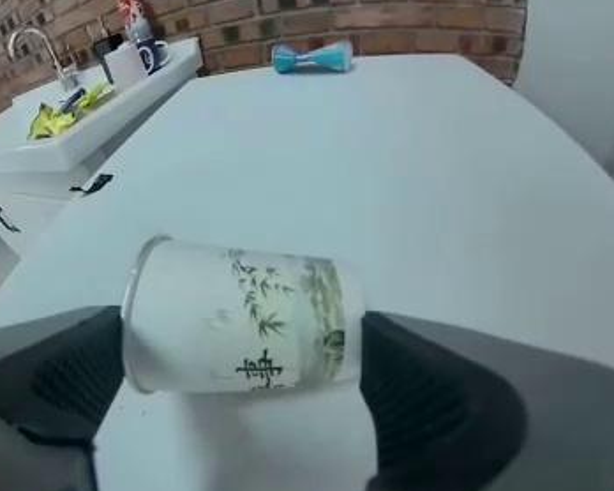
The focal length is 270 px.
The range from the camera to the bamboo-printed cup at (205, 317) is 8.1 cm.
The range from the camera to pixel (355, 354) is 10.0 cm.
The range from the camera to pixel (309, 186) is 23.8 cm.
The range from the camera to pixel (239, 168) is 26.0 cm.
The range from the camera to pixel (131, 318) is 7.4 cm.
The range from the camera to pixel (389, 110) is 31.8 cm.
